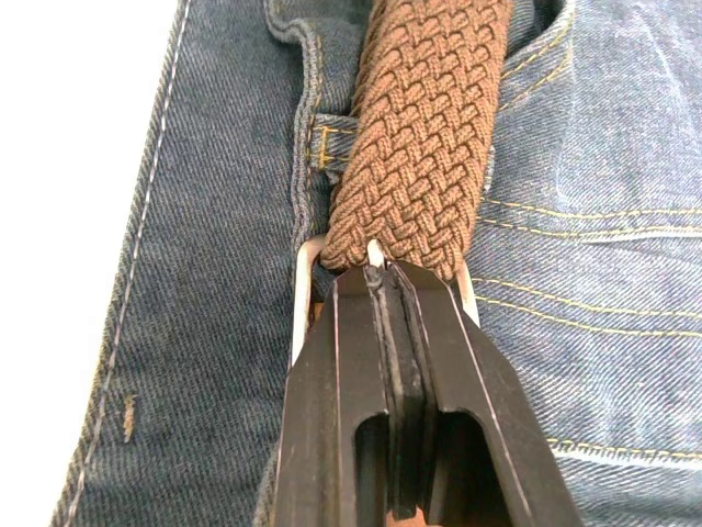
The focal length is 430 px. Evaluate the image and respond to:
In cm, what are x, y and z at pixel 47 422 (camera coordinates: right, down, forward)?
(-6.1, 3.3, 8.6)

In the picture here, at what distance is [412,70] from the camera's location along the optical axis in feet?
0.31

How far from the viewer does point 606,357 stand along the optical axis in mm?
115

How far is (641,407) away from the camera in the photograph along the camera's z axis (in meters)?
0.11

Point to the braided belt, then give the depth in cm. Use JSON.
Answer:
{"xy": [422, 122], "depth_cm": 9.4}

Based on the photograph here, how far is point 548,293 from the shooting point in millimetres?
115

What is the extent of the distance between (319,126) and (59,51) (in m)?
0.07

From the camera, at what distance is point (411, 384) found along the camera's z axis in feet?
0.20

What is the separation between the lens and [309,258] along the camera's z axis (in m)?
0.10

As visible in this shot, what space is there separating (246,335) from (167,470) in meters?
0.03

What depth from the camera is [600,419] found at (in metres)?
0.11

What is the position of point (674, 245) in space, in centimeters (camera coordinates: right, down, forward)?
(10.1, -0.5, 13.4)

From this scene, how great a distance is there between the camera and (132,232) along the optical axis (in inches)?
3.91

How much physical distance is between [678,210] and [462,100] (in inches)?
3.79

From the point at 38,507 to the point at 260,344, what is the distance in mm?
51

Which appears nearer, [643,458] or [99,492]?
[99,492]

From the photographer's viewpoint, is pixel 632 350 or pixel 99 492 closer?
pixel 99 492
